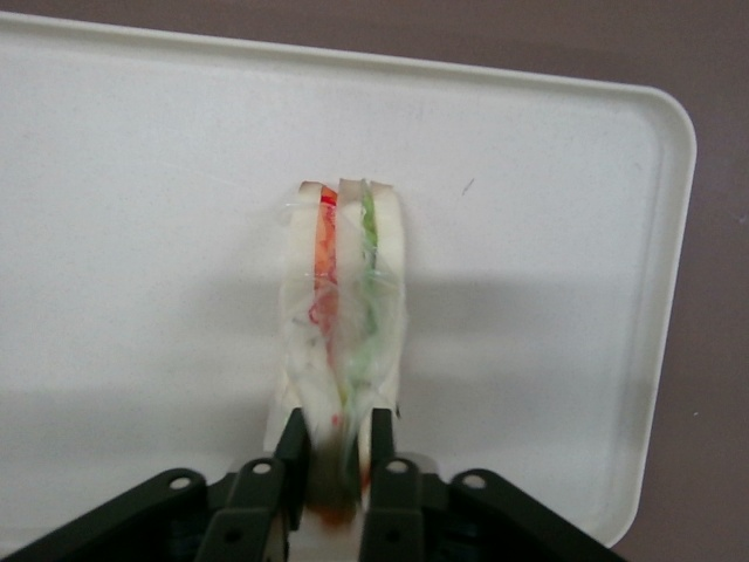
**Question:** Is the gripper currently to the right of the tray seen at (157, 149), so that it must move left? True or false?
**Answer:** true

**Question:** How far must the end effector move forward until its tips are level with the tray?
**Answer:** Looking down the gripper's axis, the fingertips are behind the tray by 70 mm.

**Question:** How far above or below the gripper's pointing line is the tray in the wrist camera image?
**Answer:** In the wrist camera image, the vertical offset of the tray from the gripper's pointing line is 108 mm up.

